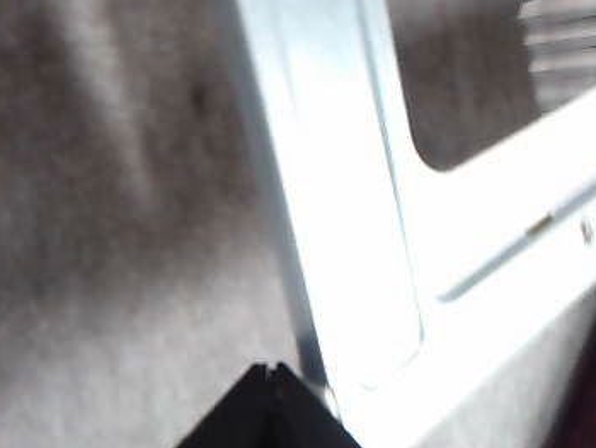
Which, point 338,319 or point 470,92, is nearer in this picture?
point 338,319

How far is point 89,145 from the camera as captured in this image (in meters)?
0.143

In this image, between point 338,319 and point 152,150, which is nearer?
point 338,319

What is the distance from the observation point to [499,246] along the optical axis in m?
0.158

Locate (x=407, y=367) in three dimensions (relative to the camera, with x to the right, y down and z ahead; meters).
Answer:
(0.019, 0.025, 0.136)

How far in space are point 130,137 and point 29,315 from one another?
0.127 ft

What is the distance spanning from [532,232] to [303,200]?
2.71 inches

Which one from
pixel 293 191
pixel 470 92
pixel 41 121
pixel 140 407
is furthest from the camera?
pixel 470 92

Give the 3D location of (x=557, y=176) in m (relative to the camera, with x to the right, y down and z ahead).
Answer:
(0.056, -0.010, 0.171)

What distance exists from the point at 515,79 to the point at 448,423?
106 mm

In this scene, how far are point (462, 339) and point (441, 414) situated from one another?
0.015 meters

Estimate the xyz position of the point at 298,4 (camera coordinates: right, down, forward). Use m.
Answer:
(0.000, -0.032, 0.113)

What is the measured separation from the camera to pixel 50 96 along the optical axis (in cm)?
13.7

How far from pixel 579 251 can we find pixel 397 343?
64 millimetres

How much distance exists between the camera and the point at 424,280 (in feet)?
0.454

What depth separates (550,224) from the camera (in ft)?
0.553

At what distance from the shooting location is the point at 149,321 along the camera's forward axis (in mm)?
156

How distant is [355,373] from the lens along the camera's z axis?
4.98 inches

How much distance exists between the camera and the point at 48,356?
0.141 metres

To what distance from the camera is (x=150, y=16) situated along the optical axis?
0.149 m

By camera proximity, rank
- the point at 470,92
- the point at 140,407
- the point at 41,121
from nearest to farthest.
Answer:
the point at 41,121 < the point at 140,407 < the point at 470,92
